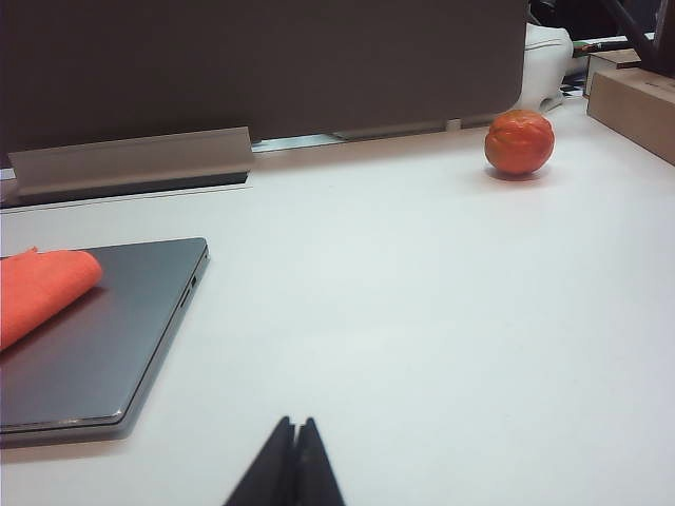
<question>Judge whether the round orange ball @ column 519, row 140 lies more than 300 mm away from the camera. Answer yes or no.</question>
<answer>yes</answer>
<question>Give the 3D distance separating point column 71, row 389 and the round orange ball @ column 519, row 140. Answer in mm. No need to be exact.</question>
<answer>495 mm</answer>
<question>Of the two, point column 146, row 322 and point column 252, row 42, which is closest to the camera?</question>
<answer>point column 146, row 322</answer>
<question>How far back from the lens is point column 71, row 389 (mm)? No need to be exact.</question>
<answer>311 mm</answer>
